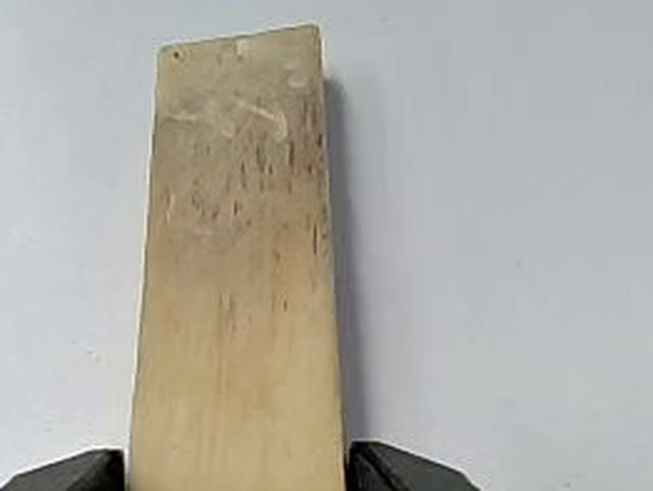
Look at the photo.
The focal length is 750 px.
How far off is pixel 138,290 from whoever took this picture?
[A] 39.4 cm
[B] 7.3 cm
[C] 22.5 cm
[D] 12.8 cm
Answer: [D] 12.8 cm
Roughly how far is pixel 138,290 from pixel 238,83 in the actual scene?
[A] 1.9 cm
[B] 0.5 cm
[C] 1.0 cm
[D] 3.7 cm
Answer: [D] 3.7 cm
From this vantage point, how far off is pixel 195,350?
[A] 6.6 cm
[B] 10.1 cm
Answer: [B] 10.1 cm
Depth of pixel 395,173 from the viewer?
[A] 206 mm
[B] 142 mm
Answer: [B] 142 mm
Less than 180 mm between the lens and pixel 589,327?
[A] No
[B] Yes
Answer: [B] Yes
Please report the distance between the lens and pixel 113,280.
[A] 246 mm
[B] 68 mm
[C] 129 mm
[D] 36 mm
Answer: [C] 129 mm
